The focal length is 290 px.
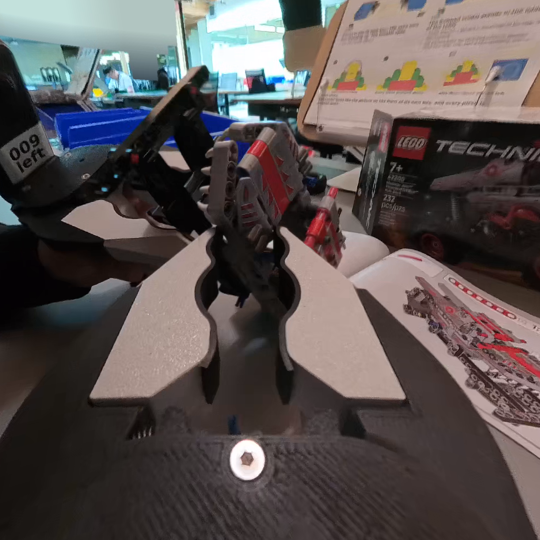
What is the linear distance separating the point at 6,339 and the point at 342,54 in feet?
1.90

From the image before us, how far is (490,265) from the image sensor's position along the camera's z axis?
0.31 meters

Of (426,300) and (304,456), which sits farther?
(426,300)

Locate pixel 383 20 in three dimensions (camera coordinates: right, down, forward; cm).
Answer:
(16.5, -37.1, 42.9)

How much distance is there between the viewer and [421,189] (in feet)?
1.02

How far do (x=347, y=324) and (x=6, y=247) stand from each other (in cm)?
25.9

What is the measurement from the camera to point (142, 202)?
0.21 m

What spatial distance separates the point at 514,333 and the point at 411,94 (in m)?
0.33

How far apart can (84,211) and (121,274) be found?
0.189 feet

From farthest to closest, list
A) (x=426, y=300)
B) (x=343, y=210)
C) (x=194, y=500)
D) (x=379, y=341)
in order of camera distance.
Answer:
(x=343, y=210) > (x=426, y=300) > (x=379, y=341) > (x=194, y=500)

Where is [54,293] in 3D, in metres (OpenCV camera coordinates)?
(-0.182, 0.019, 0.234)

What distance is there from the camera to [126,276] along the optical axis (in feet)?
0.70

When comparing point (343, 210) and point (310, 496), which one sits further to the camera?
point (343, 210)

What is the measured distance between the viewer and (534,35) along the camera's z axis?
0.33 metres

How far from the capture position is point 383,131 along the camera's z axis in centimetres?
33.1

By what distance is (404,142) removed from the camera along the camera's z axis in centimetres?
30.1

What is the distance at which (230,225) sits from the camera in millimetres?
125
